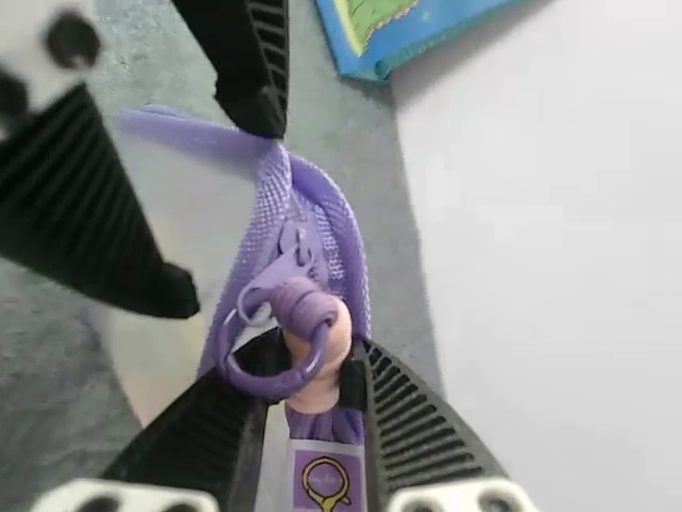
<question>how far is it the surface at x=37, y=431 to the surface at x=627, y=389
1) 0.463 m 2) 0.999 m 3) 2.152 m 4) 0.215 m</question>
<answer>1</answer>
<question>Next, the distance between the surface at x=612, y=303 and the surface at x=422, y=160.
1) 0.561 m 2) 0.128 m 3) 0.268 m</question>
<answer>3</answer>
<question>What's the camera depth reading for the surface at x=113, y=268?
1) 0.058 m 2) 0.017 m 3) 0.032 m 4) 0.108 m</question>
<answer>4</answer>
<question>How far does the surface at x=556, y=190 sit from the surface at x=113, y=268?
1) 0.228 m 2) 1.013 m 3) 0.480 m 4) 0.108 m</question>
<answer>3</answer>
<question>At what distance from the camera does the surface at x=422, y=160 appear?
1) 0.599 m 2) 1.089 m</question>
<answer>1</answer>
<question>What's the depth to the surface at x=612, y=303?
1) 0.882 m 2) 0.459 m</question>
<answer>2</answer>
<question>Let me know the depth of the surface at x=538, y=27.
1) 0.528 m 2) 0.323 m 3) 0.866 m</question>
<answer>1</answer>
<question>How far is the surface at x=556, y=190 from where the picture was taken?
1) 1.034 m 2) 0.243 m 3) 0.501 m 4) 2.136 m</question>
<answer>3</answer>
